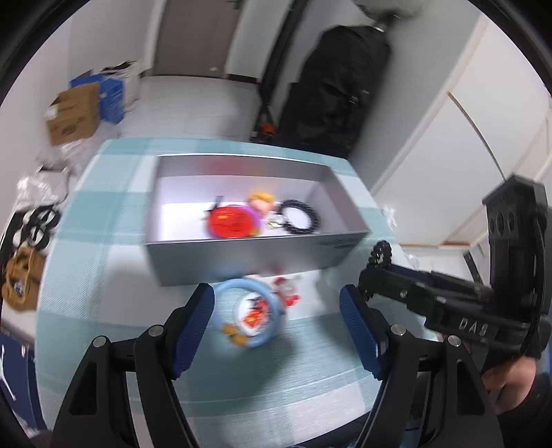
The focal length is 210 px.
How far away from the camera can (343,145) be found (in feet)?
1.502

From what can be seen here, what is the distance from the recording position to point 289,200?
254 mm

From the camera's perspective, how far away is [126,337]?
4.64 inches

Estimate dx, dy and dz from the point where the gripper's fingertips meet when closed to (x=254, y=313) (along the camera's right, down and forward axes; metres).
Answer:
(-0.017, 0.027, 0.029)

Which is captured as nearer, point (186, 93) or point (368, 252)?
point (368, 252)

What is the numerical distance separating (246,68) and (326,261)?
2.430m

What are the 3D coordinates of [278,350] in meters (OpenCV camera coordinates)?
(0.003, 0.092, 0.152)

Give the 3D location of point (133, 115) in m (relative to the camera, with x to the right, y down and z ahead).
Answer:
(-0.923, -0.779, 0.986)

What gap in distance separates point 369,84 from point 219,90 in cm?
168.6

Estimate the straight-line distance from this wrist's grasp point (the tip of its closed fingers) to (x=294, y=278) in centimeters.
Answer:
7.1

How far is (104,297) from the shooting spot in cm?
12.7

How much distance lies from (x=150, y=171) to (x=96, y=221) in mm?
96

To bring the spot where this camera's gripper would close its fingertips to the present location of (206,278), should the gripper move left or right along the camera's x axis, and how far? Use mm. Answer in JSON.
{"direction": "left", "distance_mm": 56}

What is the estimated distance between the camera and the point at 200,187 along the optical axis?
0.665 feet

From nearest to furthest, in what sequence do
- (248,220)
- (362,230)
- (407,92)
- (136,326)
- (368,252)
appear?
(136,326)
(362,230)
(248,220)
(368,252)
(407,92)

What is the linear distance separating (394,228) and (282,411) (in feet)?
1.882

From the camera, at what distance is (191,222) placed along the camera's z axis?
20.0 cm

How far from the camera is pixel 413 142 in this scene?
13.99 inches

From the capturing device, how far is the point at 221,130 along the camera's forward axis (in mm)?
1110

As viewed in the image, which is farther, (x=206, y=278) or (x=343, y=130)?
(x=343, y=130)

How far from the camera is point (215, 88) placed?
156.0cm

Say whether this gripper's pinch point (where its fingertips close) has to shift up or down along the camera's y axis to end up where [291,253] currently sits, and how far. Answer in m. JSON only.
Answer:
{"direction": "up", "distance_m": 0.021}

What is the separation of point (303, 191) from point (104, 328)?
0.250 metres

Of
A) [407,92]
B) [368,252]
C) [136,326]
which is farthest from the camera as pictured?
[407,92]

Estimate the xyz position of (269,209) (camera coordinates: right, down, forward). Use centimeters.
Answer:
(-0.6, -2.7, 22.4)

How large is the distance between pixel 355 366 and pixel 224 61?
2525 mm

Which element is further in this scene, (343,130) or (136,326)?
(343,130)
